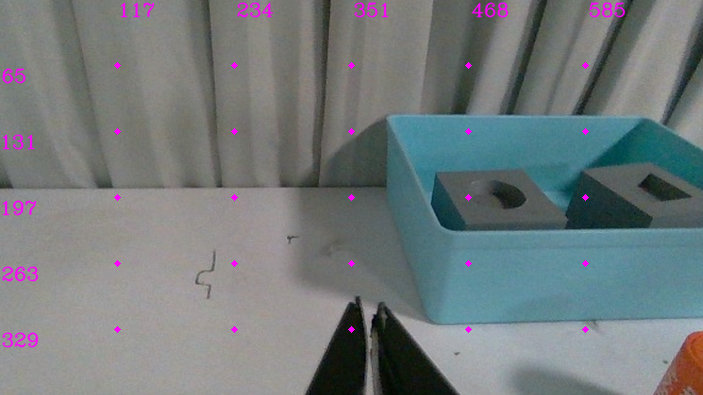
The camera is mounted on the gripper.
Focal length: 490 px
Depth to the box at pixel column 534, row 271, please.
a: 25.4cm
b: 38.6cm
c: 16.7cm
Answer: b: 38.6cm
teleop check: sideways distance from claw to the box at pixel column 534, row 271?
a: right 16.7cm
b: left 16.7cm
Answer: a: right 16.7cm
